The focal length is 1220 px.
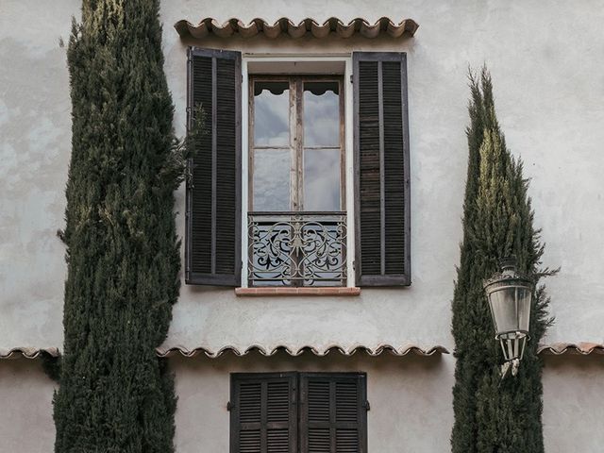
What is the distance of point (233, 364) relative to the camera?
10633 millimetres

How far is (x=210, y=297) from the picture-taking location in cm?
1089

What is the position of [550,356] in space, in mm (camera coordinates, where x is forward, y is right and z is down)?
(10625, 2173, 1134)

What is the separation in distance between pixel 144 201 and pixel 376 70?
8.32ft

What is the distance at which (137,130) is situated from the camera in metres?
10.8

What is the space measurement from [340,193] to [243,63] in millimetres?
1549

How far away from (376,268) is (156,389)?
2.24m

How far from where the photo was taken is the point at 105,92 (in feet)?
35.4

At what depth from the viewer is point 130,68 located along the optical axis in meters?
10.9

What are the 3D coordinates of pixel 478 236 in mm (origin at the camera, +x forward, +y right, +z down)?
(10680, 1546, 87)

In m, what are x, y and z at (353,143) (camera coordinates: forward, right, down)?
(11.27, 0.48, -0.76)

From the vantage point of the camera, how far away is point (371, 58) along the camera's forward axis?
11.5 m

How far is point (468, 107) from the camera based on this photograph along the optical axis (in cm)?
1133

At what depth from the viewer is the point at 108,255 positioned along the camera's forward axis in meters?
10.5

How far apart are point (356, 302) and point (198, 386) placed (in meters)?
1.58

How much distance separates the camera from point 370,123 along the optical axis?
1130 centimetres

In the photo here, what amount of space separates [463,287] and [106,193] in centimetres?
324

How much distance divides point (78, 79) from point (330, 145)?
96.7 inches
